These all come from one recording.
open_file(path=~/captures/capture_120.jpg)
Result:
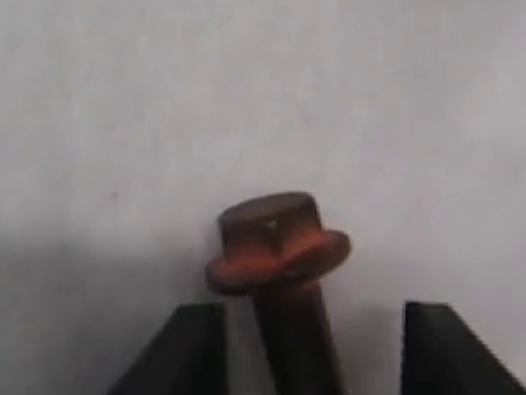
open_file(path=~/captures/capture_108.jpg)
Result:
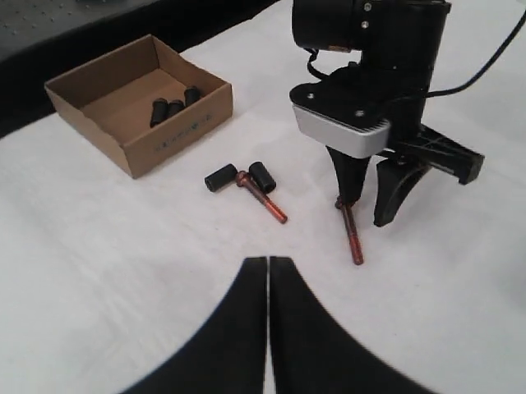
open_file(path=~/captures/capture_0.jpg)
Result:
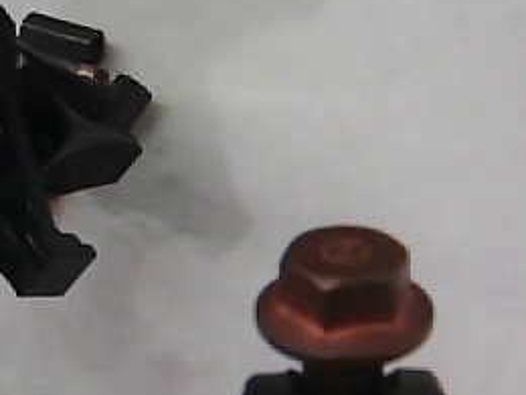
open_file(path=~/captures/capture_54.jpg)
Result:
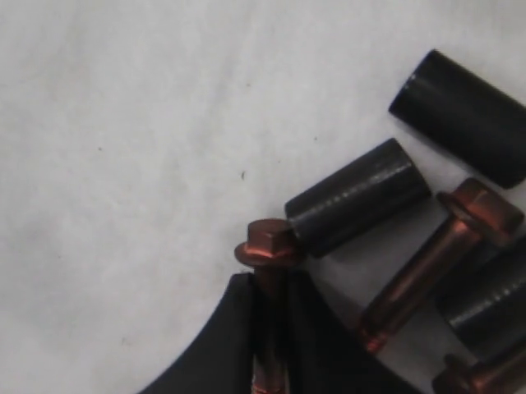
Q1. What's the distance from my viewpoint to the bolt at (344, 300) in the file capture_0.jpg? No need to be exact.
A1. 10 cm

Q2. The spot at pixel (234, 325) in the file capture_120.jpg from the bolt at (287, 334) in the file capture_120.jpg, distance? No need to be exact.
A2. 1 cm

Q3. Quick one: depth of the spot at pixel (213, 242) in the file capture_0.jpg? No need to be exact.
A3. 42 cm

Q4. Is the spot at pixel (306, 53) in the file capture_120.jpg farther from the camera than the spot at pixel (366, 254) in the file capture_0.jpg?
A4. yep

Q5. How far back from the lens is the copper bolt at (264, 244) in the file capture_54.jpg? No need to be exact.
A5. 10 cm

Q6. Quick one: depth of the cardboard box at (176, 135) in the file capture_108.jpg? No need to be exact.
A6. 45 cm

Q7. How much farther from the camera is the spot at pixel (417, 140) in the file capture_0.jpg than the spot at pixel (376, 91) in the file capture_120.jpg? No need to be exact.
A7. 29 cm

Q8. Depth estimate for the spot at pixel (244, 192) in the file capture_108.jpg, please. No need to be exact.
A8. 43 cm

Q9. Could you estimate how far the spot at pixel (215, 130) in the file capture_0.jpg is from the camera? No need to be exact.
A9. 43 cm

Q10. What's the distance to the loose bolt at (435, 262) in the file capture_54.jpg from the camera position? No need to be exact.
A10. 10 cm

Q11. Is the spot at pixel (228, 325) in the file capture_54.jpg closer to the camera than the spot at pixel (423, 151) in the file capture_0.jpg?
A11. yep

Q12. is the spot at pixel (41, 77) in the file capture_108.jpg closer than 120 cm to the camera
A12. yep

